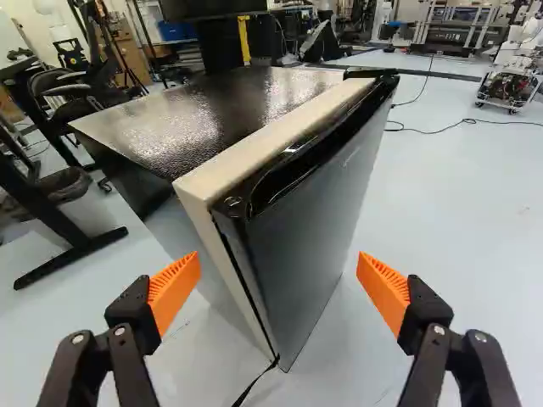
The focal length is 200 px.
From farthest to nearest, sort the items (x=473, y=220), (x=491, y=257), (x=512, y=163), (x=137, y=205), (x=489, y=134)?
(x=489, y=134), (x=512, y=163), (x=473, y=220), (x=491, y=257), (x=137, y=205)

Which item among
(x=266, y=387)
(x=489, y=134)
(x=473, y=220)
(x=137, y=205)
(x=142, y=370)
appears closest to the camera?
(x=142, y=370)

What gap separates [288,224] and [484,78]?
3452mm

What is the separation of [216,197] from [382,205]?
1.259 meters

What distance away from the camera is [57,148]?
1579 mm

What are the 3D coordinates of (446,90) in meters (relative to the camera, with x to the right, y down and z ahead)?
(2.336, -1.694, 2.776)

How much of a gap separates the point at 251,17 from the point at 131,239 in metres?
4.245

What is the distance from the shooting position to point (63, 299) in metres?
0.923

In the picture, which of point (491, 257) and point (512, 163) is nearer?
point (491, 257)

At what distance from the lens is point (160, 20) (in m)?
3.476

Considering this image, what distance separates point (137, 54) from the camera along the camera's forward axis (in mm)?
3760

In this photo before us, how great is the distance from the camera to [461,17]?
4031mm

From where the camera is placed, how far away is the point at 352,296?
860 millimetres

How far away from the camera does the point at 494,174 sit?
141.9 cm

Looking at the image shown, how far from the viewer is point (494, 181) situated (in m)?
1.369

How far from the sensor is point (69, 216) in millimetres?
1015

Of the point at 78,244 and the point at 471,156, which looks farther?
the point at 471,156

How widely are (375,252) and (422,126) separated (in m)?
1.727

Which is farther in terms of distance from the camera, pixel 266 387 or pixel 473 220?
pixel 473 220

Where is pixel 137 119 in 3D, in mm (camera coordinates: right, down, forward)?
(-222, -143, 313)

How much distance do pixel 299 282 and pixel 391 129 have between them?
215.8 cm

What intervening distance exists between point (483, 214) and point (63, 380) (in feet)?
5.516

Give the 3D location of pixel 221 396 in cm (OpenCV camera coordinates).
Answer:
(-19.1, 60.3, 65.1)
